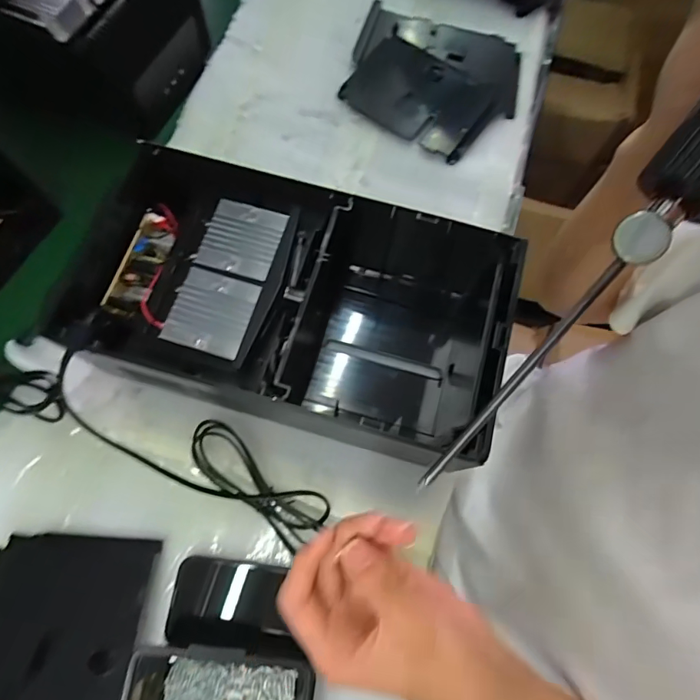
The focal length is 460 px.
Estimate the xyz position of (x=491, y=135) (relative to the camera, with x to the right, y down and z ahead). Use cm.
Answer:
(19.2, -29.1, 62.0)

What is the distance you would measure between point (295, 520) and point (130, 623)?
15.4 centimetres

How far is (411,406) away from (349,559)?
275 mm

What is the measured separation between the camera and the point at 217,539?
1.411 feet

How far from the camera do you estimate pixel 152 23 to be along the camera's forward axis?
58.6cm

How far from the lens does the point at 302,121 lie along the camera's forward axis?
1.938 feet

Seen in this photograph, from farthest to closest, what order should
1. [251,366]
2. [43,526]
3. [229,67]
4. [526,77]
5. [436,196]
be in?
[526,77], [229,67], [436,196], [43,526], [251,366]

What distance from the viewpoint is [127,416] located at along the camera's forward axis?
0.454 metres

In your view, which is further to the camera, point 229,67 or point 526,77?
point 526,77

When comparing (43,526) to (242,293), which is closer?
(242,293)

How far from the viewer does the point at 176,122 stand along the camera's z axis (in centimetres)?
57.4

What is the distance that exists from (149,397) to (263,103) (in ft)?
1.343

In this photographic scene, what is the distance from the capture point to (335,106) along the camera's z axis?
23.86 inches

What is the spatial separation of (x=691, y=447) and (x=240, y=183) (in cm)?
39.7

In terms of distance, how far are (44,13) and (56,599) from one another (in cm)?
59.0

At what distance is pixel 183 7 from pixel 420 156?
14.18 inches

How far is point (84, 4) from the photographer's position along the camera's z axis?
0.523 meters

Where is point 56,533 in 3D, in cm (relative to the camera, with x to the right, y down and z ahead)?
(-27.2, 17.0, 42.3)

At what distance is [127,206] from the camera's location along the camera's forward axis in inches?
16.54

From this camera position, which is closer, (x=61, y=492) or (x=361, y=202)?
(x=361, y=202)

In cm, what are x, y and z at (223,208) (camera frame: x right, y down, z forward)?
(-11.2, -12.5, 40.4)

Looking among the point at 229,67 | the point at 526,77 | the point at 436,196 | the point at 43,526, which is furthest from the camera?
the point at 526,77

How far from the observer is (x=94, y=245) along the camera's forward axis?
0.415m
